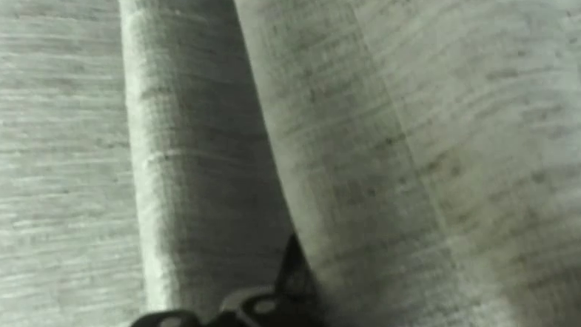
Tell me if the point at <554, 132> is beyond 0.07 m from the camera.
Yes.
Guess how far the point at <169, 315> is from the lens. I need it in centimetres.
11.2 cm.
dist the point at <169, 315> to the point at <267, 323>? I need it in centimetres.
2.0 cm.
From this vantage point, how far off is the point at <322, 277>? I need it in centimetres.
13.8 cm.
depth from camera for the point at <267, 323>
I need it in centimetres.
10.9 cm.
